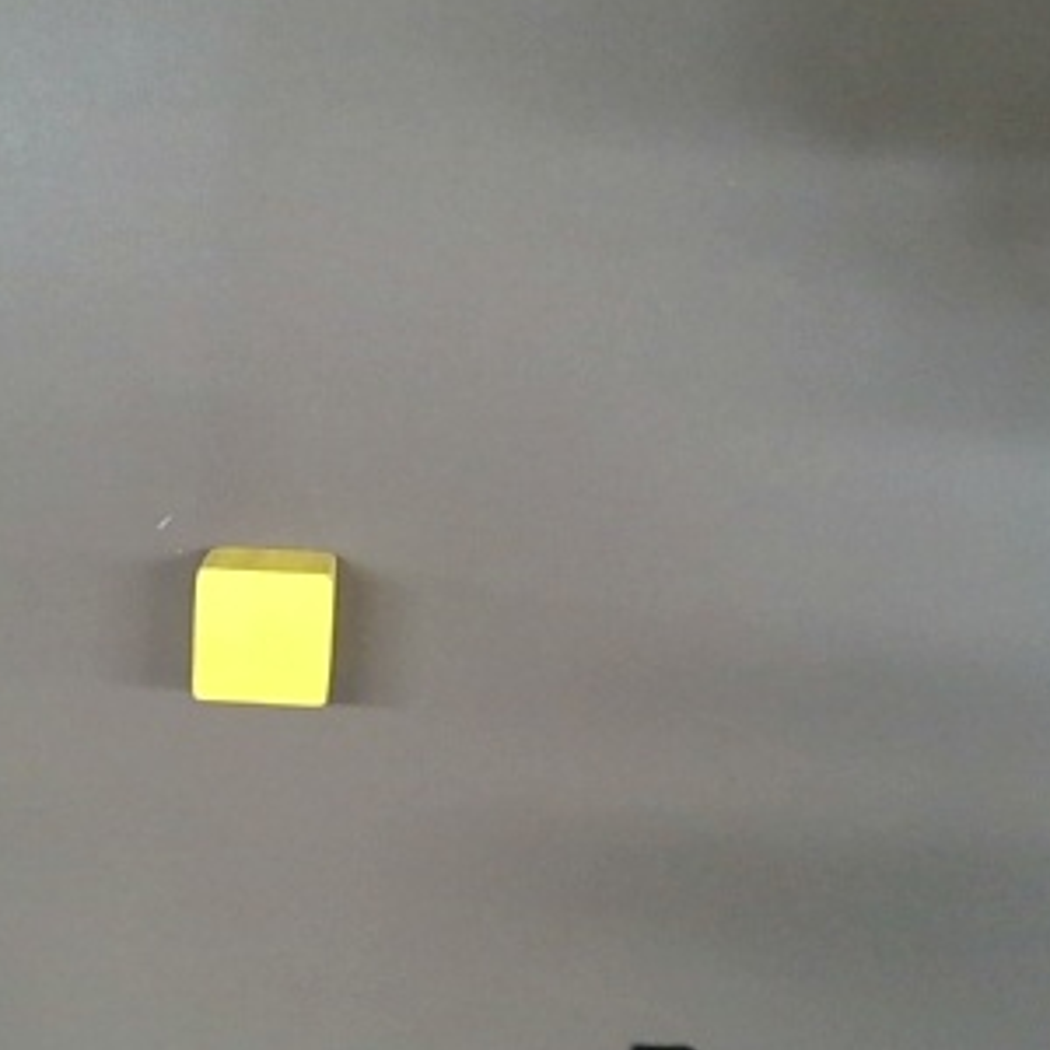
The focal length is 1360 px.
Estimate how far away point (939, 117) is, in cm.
49.2
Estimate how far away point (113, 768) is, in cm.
55.3
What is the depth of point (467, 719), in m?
0.544
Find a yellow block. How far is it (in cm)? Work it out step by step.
Pixel: (264, 617)
Opposite edges: (193, 623), (329, 630)
Span in the image = sqrt((329 - 193)^2 + (630 - 623)^2) = 136 px
Actual span: about 4.9 cm
Depth = focal length * actual span / span in the image = 1360 * 4.9 / 136 = 49.0 cm
